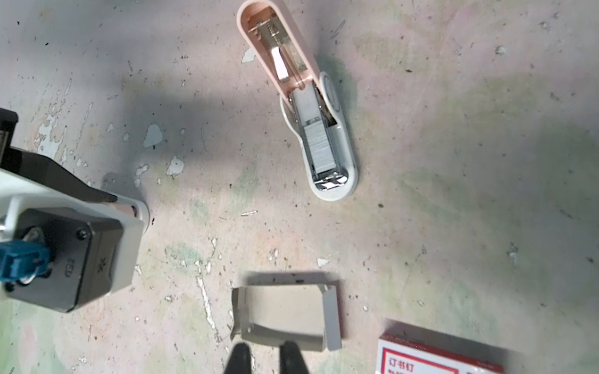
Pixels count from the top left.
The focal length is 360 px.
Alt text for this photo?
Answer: Overhead view of an open pink and white stapler and small boxes on a worn, paint-flecked surface.
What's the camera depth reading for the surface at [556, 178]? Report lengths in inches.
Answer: Maybe 6.8 in.
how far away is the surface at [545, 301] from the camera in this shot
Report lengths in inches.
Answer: It's roughly 6.8 in from the lens.
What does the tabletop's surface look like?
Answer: Blotchy, with chipped paint and dark specks
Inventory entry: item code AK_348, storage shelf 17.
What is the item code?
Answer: The item code is AK_348.
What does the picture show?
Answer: A robot's or gripper's camera looks down at a worn surface holding an open stapler, a small open cardboard box and a red and white box, with a grey and black device at the left edge.
